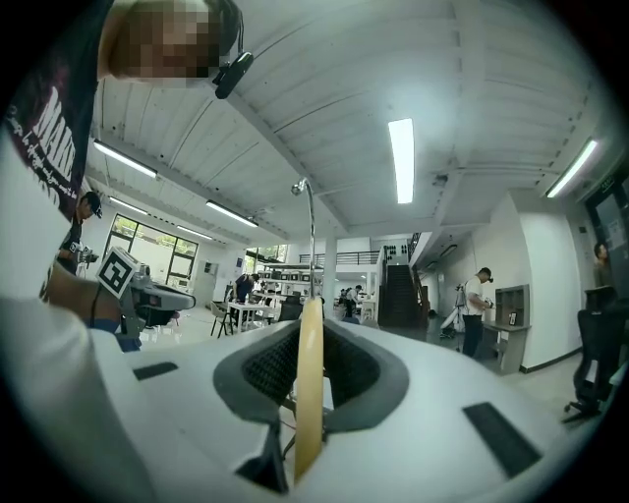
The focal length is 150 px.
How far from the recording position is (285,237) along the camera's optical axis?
4302mm

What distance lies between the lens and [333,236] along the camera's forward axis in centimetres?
360.5

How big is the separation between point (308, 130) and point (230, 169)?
1.34 meters

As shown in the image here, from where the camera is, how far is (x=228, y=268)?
5.73 meters

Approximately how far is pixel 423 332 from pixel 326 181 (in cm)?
407.9

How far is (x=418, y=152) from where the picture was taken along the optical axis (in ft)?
4.42

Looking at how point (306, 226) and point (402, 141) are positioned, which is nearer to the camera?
point (402, 141)

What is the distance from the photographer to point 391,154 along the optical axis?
147.5cm

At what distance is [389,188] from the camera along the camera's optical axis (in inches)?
81.16

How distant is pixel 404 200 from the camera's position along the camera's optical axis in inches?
66.19

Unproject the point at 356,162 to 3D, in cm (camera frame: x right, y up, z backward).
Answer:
(53.8, 111.9, -169.7)

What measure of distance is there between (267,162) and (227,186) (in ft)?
3.39

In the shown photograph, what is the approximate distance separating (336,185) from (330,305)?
2506 millimetres

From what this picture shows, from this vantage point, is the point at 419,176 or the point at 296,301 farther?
the point at 296,301

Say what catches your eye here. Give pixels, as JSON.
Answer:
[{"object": "metal hook", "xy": [312, 223]}]

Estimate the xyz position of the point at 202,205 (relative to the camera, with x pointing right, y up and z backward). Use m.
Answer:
(-2.621, 1.041, -2.937)

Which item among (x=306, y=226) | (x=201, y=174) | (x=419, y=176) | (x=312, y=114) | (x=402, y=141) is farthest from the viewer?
(x=306, y=226)

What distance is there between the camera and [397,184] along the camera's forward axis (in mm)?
1438
